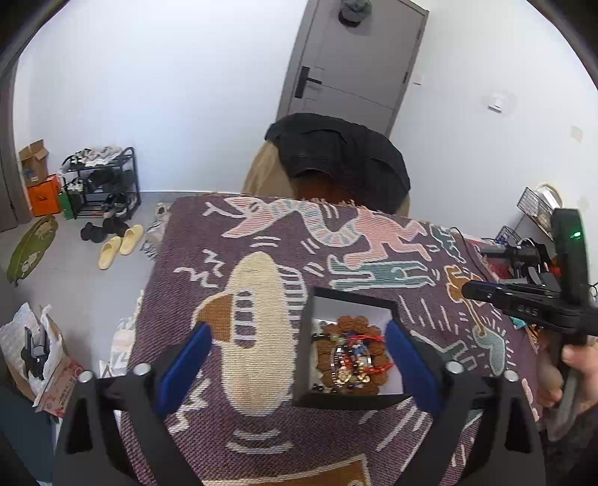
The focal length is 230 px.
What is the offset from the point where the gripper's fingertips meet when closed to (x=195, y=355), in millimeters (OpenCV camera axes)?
(-48, 12, -38)

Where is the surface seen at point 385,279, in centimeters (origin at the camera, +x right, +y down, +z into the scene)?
(14.7, 4.0, 37.4)

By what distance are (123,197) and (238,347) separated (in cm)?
171.1

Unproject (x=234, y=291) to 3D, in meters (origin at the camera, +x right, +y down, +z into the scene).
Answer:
(-0.084, 0.046, 0.288)

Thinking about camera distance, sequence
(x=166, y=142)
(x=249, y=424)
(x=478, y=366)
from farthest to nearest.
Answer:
1. (x=166, y=142)
2. (x=478, y=366)
3. (x=249, y=424)

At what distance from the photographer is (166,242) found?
31.0 cm

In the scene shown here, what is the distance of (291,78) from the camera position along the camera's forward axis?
119.2 cm

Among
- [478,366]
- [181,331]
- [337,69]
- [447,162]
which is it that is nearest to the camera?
[181,331]

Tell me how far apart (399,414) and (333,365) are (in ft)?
0.366

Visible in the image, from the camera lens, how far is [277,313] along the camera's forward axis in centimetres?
27.9

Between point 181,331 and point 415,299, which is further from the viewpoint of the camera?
point 415,299

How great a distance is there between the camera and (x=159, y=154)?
1.352 metres

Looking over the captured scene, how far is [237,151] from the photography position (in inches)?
59.77

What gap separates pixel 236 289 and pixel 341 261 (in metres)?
0.182

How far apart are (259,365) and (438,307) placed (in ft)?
1.053

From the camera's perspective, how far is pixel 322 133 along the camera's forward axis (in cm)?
58.5

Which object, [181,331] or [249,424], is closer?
[249,424]

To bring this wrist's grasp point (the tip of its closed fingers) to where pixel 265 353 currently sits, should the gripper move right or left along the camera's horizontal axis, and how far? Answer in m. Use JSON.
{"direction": "left", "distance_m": 0.037}

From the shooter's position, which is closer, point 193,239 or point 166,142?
point 193,239

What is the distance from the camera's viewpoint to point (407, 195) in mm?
701

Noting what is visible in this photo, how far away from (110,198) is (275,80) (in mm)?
1458

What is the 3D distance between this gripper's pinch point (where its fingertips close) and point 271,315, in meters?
0.154

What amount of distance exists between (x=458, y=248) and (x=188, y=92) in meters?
1.691

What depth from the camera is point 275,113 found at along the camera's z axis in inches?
53.80

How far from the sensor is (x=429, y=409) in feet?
0.205

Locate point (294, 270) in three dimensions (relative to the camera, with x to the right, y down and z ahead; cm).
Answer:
(-0.7, 2.1, 34.2)

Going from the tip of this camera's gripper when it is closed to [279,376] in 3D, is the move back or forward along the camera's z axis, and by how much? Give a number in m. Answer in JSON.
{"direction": "forward", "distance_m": 0.089}
